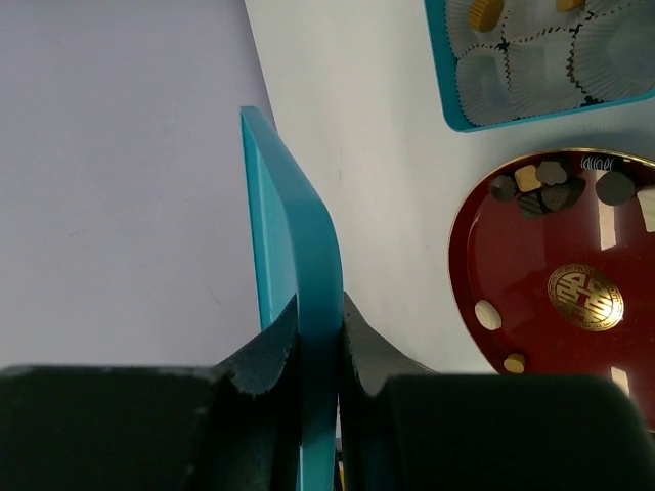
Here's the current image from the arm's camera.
the surface at x=481, y=278 depth value (mm) ... 491
z offset the surface at x=29, y=262 from the surface at x=299, y=260 (mm) ... 546
the surface at x=463, y=121 depth estimate (mm) ... 398
viewer distance to the surface at x=638, y=364 (mm) ... 365
the surface at x=372, y=38 z distance from camera (mm) ... 512
depth at the surface at x=149, y=70 (mm) ... 708
3D dist the surface at x=463, y=121 to the surface at x=481, y=278 (mm) ... 197
